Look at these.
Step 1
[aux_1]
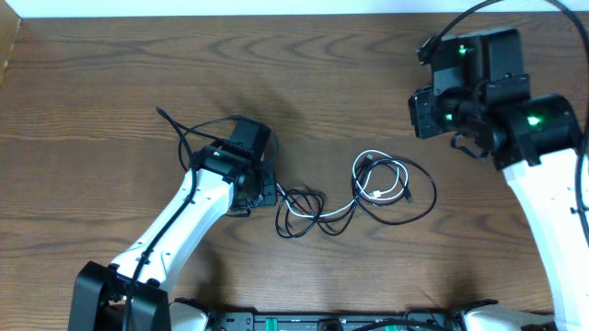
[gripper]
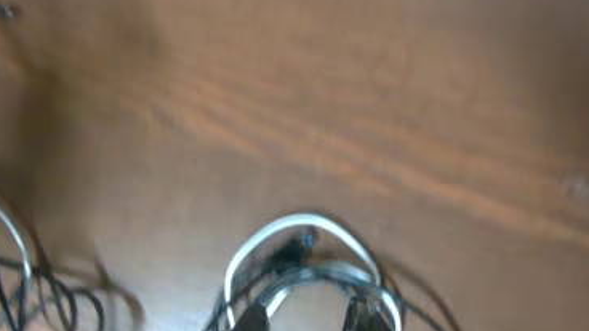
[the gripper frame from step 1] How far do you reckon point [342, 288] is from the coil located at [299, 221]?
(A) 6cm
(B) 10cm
A
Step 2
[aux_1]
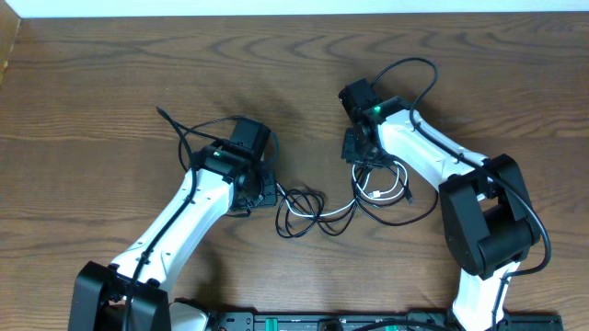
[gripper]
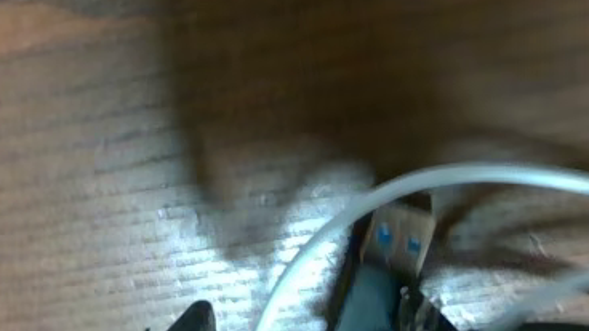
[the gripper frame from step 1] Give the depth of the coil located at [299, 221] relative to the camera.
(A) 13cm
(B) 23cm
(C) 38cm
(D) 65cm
C
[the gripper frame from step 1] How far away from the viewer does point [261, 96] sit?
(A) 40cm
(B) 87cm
A
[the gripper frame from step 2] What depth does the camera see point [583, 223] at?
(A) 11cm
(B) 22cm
A
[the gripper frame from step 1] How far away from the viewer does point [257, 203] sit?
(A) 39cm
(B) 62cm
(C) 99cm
A
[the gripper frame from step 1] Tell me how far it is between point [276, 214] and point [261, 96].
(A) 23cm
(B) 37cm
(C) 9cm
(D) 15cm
C
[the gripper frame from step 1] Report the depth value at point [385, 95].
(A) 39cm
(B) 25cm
A
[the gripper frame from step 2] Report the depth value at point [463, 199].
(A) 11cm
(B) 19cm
A
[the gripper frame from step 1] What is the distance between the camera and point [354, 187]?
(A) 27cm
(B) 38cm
B
